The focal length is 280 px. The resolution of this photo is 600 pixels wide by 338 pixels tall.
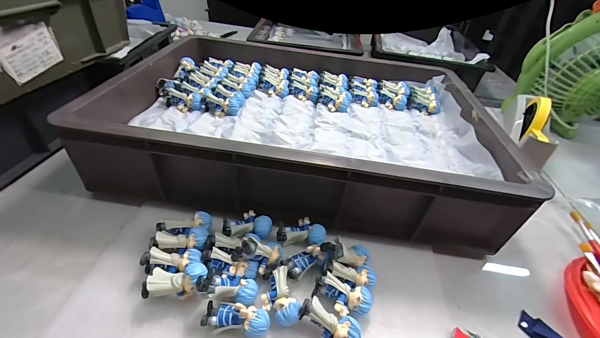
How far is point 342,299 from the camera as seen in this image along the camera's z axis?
0.298 metres

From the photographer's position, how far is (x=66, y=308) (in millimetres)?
289

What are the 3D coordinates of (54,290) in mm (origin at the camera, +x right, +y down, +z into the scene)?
(-266, 131, 304)

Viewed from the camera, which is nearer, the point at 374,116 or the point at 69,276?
the point at 69,276

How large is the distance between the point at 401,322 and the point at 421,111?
413 mm

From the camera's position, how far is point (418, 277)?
1.157ft

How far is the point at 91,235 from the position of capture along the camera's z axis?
1.173 ft

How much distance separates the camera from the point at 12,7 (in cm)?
32.3

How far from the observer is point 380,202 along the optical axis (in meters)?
0.374

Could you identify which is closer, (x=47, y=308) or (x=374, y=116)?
(x=47, y=308)

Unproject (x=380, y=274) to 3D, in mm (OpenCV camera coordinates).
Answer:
(100, 130, 349)

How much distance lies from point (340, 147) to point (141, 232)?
29.8 centimetres

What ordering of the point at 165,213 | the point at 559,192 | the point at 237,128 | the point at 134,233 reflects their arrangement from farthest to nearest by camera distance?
1. the point at 559,192
2. the point at 237,128
3. the point at 165,213
4. the point at 134,233

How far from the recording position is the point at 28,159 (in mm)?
426

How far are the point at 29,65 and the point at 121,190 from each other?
199mm

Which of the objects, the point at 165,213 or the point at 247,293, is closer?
the point at 247,293

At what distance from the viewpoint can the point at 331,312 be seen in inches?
11.43

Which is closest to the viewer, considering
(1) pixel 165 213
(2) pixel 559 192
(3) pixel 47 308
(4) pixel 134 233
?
(3) pixel 47 308

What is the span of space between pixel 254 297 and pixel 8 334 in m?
0.234

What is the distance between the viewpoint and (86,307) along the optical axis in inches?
11.46

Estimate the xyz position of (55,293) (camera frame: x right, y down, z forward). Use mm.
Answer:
(-262, 133, 300)

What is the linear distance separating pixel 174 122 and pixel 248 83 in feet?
0.548

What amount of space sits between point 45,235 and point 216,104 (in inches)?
11.56
